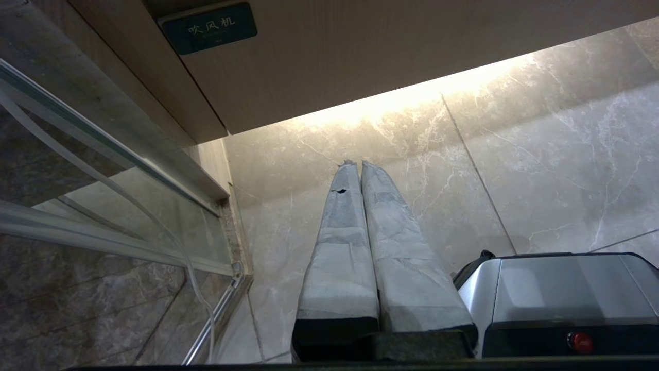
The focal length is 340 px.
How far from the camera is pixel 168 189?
19.95 inches

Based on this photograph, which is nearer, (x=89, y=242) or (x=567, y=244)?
(x=89, y=242)

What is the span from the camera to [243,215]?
78.7cm

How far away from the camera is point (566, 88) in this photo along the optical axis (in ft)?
2.833

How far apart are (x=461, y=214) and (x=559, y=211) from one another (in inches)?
9.00

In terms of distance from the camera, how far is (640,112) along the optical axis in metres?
0.835

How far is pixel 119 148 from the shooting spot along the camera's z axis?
1.263 feet

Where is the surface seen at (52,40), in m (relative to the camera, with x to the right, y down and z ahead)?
(-0.233, -0.131, 0.285)

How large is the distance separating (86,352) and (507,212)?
0.939m

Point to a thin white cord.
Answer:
(159, 222)

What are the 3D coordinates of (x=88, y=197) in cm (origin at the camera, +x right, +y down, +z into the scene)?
(-21.8, 0.3, 30.6)

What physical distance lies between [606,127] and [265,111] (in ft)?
2.784

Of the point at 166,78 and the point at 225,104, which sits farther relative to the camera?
the point at 225,104

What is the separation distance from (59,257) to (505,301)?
873mm

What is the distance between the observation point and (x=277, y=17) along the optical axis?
0.395 metres

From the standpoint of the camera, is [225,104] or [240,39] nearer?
[240,39]

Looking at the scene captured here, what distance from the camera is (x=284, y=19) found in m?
0.400

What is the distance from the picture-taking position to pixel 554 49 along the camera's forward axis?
907 millimetres
